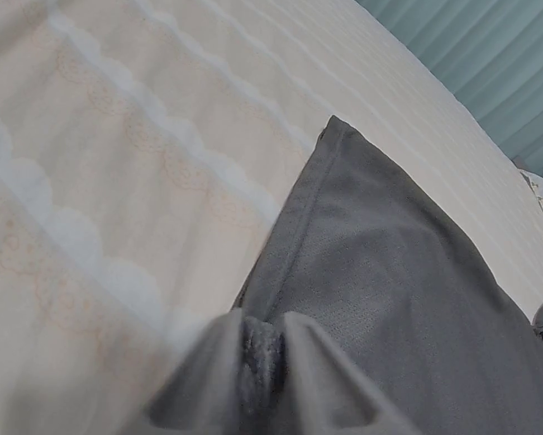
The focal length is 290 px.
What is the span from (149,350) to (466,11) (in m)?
1.708

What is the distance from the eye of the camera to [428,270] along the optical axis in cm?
19.7

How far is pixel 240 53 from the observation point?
0.221m

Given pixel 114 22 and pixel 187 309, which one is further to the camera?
pixel 114 22

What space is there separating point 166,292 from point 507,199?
2.585ft

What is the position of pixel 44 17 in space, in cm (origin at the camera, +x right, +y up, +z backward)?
(-13.9, 11.6, -11.9)

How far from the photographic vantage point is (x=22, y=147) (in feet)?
0.309

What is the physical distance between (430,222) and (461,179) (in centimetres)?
25.9

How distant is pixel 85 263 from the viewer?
0.311 ft

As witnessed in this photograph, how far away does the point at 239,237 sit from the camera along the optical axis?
5.44 inches

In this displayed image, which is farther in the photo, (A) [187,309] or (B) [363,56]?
(B) [363,56]

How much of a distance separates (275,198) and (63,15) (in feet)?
0.587

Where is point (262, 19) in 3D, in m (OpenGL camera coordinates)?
(-0.009, 0.229, -0.289)

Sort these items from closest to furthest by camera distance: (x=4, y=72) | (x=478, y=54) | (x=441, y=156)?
(x=4, y=72) < (x=441, y=156) < (x=478, y=54)

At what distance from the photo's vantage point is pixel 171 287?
0.110 meters

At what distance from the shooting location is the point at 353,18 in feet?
2.150

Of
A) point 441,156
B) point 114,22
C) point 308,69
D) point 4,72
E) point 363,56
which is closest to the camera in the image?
point 4,72

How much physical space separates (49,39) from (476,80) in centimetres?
174.1

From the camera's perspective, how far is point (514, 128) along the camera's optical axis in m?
1.290

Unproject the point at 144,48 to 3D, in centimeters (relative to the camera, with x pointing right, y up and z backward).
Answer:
(-8.4, 10.8, -15.9)

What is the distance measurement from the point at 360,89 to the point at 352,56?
0.368ft

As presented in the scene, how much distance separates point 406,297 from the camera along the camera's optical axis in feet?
0.554

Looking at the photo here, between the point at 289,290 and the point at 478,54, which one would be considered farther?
the point at 478,54
